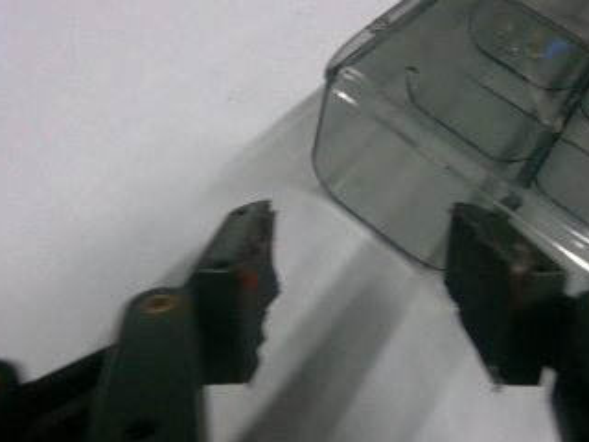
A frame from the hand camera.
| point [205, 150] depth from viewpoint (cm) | 14.2 |
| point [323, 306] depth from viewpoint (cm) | 12.0 |
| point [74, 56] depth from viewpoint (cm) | 15.7 |
